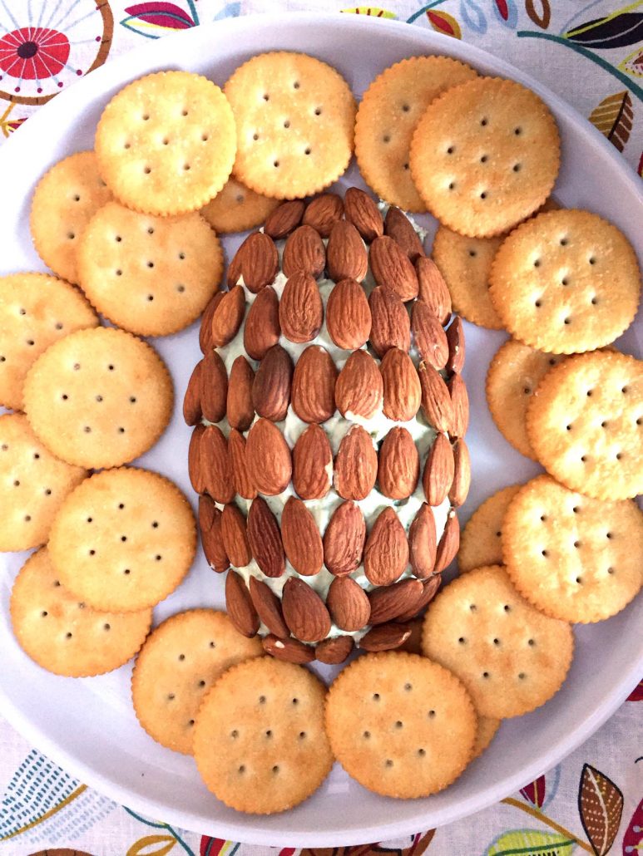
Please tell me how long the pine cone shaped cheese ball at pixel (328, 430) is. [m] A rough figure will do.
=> 0.13
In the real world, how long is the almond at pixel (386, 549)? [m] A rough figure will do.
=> 0.02
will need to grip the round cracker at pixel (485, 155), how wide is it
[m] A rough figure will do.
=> 0.05
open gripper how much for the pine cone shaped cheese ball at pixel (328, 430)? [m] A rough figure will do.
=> 0.08
